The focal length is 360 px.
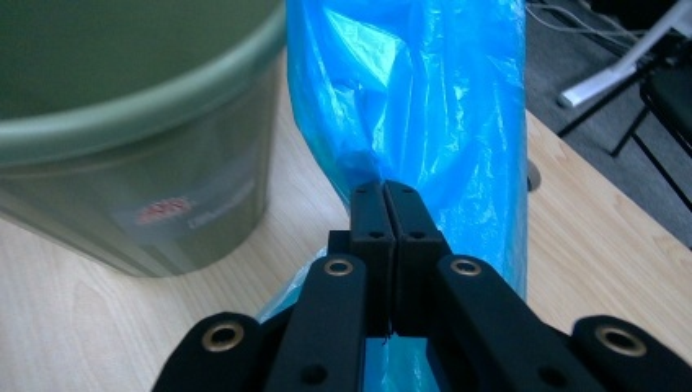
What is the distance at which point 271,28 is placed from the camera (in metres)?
0.143

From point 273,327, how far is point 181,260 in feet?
0.669

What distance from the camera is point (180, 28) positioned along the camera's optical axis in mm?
249

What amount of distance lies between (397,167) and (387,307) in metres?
0.060

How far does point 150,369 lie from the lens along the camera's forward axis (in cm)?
23.9

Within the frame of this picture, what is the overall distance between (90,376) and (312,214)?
0.191 m

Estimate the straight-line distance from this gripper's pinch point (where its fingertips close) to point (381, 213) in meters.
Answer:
0.022

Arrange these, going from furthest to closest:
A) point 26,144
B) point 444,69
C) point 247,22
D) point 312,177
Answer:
1. point 312,177
2. point 247,22
3. point 444,69
4. point 26,144

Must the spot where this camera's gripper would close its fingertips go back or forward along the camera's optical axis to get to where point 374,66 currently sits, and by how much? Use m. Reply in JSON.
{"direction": "forward", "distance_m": 0.020}

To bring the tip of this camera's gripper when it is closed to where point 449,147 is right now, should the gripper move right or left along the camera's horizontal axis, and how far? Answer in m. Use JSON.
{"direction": "right", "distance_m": 0.031}

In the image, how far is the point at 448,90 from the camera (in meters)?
0.141

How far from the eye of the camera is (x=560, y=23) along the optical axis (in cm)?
167.5

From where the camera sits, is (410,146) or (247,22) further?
(247,22)

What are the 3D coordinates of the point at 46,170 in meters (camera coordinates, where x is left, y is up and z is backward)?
(0.102, 0.008, -0.120)

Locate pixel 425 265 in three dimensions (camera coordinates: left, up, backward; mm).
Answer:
(-17, -15, -77)

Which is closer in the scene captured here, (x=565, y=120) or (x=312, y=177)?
(x=312, y=177)

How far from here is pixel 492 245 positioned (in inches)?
5.01

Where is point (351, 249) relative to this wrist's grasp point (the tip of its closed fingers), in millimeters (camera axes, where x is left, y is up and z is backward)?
(7, -5, 34)

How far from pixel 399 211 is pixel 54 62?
10.76 inches

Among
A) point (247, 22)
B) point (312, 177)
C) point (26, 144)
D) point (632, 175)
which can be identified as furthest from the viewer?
point (632, 175)

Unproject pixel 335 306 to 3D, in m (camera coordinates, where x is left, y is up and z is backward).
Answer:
(0.002, -0.019, -0.061)

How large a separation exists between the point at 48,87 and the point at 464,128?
0.274 metres

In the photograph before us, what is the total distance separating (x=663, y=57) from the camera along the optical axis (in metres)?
0.827

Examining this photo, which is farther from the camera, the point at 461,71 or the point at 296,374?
the point at 461,71

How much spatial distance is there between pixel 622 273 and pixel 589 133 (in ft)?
4.049

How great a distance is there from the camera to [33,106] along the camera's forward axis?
0.236m

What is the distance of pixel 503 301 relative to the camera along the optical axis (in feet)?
0.199
